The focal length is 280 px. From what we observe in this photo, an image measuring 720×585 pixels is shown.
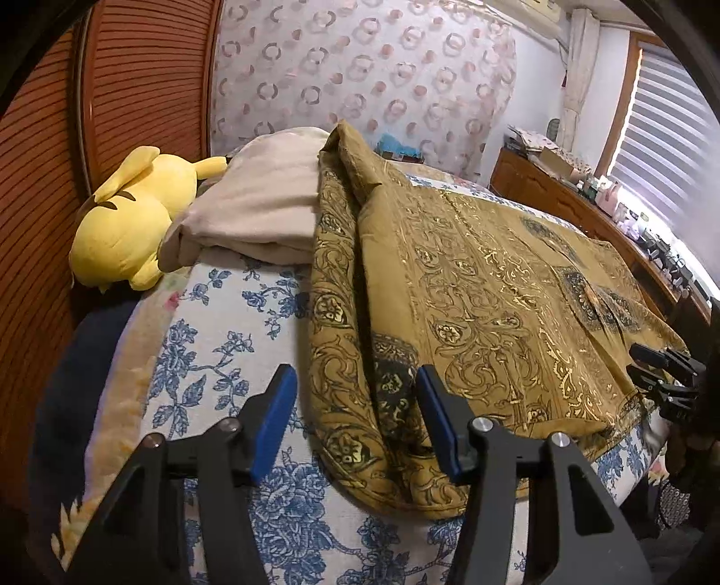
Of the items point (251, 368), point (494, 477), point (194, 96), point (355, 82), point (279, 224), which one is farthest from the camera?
point (355, 82)

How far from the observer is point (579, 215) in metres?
1.173

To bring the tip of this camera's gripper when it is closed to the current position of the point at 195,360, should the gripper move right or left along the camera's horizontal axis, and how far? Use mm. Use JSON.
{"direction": "left", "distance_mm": 80}

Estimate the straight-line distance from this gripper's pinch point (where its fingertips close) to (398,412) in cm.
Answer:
3.0

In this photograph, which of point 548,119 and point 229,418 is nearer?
point 229,418

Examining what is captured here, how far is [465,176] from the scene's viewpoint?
2033 millimetres

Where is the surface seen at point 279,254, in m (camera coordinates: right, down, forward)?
(-0.051, -0.029, 0.175)

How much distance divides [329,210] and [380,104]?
6.551 feet

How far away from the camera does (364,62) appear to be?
1.400m

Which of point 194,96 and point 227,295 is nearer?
point 227,295

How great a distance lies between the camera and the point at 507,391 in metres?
0.134

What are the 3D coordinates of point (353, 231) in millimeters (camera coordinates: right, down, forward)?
(-3, -47, 192)

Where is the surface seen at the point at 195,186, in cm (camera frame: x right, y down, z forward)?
(-39.3, -27.0, 54.6)

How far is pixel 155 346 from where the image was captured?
1.162 feet

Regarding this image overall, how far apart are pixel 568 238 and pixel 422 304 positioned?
0.369 metres

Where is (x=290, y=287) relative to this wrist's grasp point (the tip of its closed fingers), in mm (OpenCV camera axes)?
(-41, -41, 33)

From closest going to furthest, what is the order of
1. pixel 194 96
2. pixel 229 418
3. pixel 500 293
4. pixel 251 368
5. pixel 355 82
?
pixel 229 418 → pixel 251 368 → pixel 500 293 → pixel 194 96 → pixel 355 82

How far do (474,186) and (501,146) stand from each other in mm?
968

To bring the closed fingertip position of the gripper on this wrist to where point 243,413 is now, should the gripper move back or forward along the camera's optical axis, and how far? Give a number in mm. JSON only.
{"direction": "back", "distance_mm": 51}

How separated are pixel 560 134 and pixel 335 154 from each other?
7.508 feet

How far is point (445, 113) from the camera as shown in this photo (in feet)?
5.506

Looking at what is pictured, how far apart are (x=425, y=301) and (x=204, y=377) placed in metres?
0.136

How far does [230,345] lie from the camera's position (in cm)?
12.7

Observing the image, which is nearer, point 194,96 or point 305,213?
point 305,213

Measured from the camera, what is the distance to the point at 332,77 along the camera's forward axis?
1.466m

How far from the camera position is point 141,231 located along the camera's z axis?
0.384 m

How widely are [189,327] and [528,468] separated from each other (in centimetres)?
16.3
